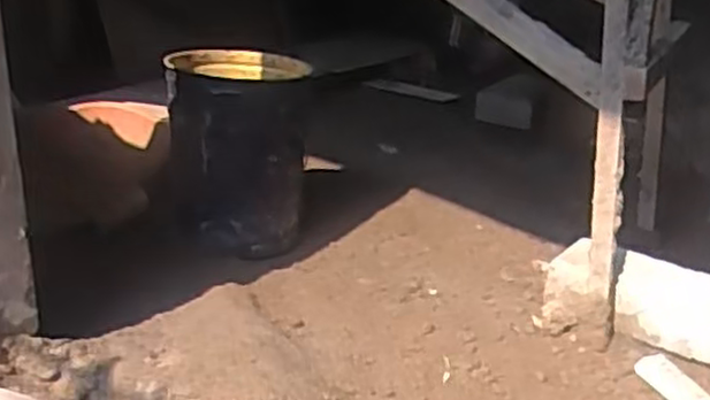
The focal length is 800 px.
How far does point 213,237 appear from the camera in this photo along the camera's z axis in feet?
5.290

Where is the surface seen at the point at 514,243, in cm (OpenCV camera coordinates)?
(37.8, 10.2, 188.7)

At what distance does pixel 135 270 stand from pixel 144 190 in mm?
186

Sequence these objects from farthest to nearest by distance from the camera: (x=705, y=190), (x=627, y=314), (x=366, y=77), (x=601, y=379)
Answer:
1. (x=366, y=77)
2. (x=705, y=190)
3. (x=627, y=314)
4. (x=601, y=379)

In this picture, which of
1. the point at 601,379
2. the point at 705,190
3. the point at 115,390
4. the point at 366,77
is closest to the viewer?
the point at 115,390

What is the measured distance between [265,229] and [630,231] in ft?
3.085

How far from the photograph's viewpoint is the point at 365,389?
4.015ft

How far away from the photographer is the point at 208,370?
1082 mm

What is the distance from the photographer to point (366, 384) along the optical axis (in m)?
1.241

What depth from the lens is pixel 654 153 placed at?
1.776 metres

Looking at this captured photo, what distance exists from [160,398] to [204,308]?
0.965ft

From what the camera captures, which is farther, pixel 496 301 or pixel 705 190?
pixel 705 190

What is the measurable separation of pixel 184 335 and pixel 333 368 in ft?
0.770

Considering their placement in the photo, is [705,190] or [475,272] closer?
[475,272]

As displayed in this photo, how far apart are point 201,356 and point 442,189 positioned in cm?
125.3

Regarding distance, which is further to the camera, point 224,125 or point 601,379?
point 224,125

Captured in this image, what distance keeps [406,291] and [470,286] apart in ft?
0.450

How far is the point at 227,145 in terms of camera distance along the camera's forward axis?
5.163 feet

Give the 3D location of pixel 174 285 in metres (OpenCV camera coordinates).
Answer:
(-0.364, 0.173, 1.636)

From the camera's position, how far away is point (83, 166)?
1.844 metres

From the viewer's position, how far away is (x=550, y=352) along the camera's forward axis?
55.56 inches

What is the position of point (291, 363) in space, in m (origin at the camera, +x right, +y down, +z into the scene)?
(-0.095, 0.247, 1.212)

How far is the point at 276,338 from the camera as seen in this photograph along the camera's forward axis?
1.286 metres
